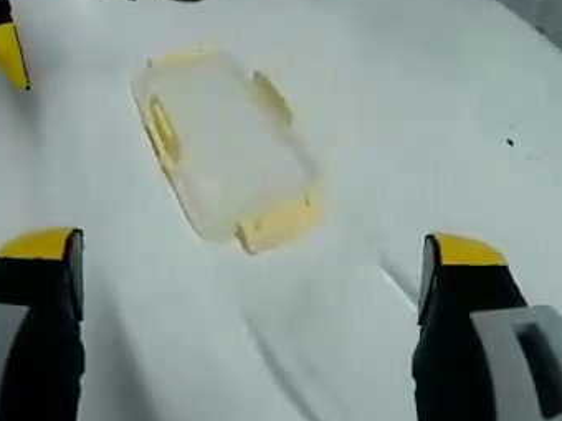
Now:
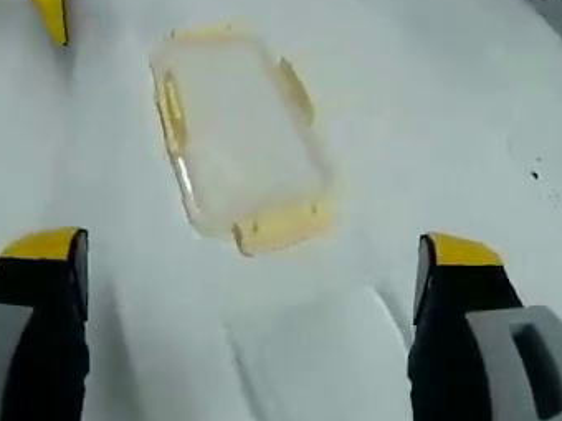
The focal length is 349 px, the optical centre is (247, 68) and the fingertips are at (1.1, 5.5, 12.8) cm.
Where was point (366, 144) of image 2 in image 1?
[346, 138]
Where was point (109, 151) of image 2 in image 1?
[105, 174]
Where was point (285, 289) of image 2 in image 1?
[293, 278]
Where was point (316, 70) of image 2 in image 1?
[289, 79]
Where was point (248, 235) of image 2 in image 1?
[251, 233]
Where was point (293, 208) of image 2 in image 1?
[288, 204]
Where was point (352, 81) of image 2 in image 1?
[324, 85]
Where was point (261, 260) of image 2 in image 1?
[266, 255]
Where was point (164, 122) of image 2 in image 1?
[155, 142]
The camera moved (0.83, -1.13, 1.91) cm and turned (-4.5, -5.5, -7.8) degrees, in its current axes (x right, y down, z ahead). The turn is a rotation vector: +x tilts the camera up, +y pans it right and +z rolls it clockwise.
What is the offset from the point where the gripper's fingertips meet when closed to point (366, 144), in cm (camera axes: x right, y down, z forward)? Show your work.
In image 1: (346, 138)
Lens distortion: too large to triangulate
Depth ≈ 27.4 cm
Right of the camera ≈ 9.9 cm
Down from the camera ≈ 6.3 cm
From the fingertips = (right, down, depth) - fingertips = (9.9, 6.3, 27.4) - (1.1, 5.5, 12.8) = (8.8, 0.8, 14.6) cm
Between the fingers? no
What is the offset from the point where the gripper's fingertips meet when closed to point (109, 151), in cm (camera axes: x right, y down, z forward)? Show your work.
In image 1: (105, 174)
Lens distortion: too large to triangulate
Depth ≈ 22.6 cm
Right of the camera ≈ -9.6 cm
Down from the camera ≈ 5.8 cm
From the fingertips = (right, down, depth) - fingertips = (-9.6, 5.8, 22.6) - (1.1, 5.5, 12.8) = (-10.7, 0.3, 9.8) cm
Between the fingers? no
